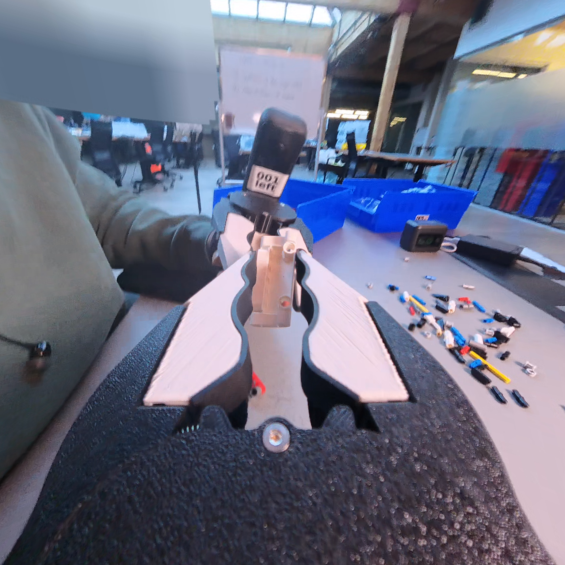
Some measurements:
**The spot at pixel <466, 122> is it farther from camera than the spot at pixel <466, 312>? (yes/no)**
yes

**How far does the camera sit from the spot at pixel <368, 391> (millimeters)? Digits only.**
66

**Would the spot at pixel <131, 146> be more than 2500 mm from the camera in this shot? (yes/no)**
yes

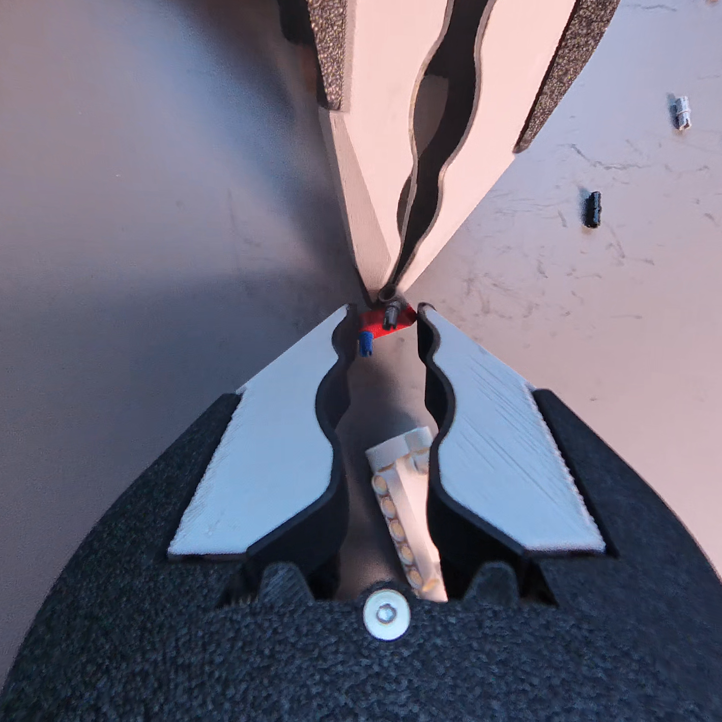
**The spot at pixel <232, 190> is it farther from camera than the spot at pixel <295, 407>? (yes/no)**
yes

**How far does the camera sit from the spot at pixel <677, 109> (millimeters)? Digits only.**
192

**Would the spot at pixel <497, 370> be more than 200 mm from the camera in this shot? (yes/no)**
no

